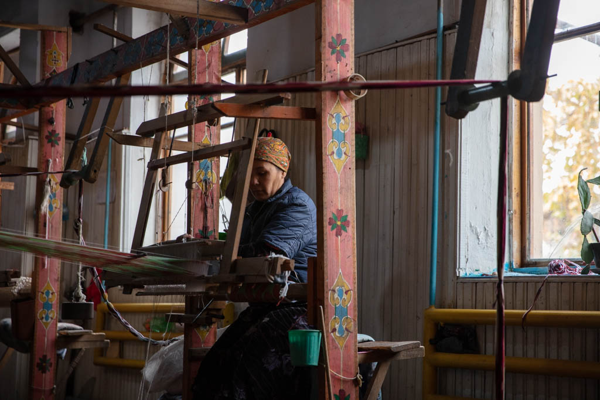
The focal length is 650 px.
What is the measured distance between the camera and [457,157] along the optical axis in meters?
3.72

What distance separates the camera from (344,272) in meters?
2.58

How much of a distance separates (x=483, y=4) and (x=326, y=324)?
138 cm

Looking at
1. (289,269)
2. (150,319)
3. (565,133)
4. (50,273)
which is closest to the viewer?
(289,269)

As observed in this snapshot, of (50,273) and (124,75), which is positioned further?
(50,273)

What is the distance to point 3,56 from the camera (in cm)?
459

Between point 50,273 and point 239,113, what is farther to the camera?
point 50,273

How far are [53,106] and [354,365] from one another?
11.4 feet

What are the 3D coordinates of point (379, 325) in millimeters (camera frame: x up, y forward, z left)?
(-785, 4082, -495)

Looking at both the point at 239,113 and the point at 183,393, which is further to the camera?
the point at 183,393

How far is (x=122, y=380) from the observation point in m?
6.09

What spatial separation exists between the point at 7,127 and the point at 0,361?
10.7ft

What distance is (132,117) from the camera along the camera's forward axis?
254 inches

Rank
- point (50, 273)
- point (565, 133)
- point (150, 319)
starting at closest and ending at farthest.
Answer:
point (565, 133), point (50, 273), point (150, 319)

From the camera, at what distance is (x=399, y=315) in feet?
13.0

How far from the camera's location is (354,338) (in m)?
2.59

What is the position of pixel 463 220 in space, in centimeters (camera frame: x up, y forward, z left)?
(-12, 371, -93)

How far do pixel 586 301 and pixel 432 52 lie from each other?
5.48 feet

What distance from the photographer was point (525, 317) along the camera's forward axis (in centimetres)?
325

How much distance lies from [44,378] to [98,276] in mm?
1472

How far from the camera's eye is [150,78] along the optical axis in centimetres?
621

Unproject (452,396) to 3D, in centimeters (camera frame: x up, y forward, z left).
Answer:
(-107, 357, -83)

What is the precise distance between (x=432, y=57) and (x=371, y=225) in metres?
1.10
